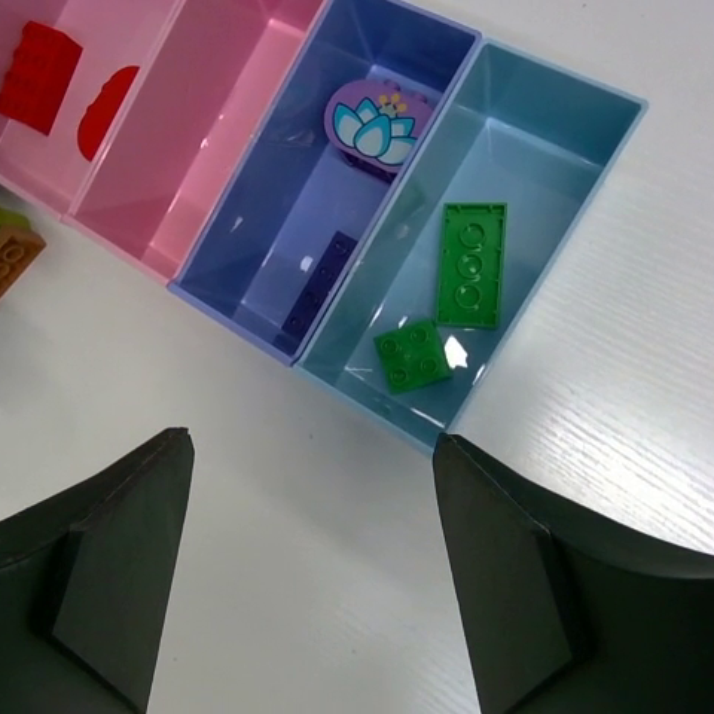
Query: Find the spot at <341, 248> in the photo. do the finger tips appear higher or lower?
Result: In the photo, the finger tips appear lower than the spot at <341, 248>.
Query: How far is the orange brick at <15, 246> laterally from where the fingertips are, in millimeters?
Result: Probably 193 mm to the left.
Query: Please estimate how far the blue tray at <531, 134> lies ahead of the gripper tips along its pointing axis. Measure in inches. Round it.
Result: Roughly 8 in ahead of the tips.
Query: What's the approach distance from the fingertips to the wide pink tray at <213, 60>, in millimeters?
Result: Estimated 266 mm.
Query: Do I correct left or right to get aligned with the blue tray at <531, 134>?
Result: The answer is right.
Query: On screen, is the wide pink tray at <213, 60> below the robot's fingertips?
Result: No.
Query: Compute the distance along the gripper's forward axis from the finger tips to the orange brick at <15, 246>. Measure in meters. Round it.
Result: About 0.23 m, forward only.
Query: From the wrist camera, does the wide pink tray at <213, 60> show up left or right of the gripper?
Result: My answer: left.
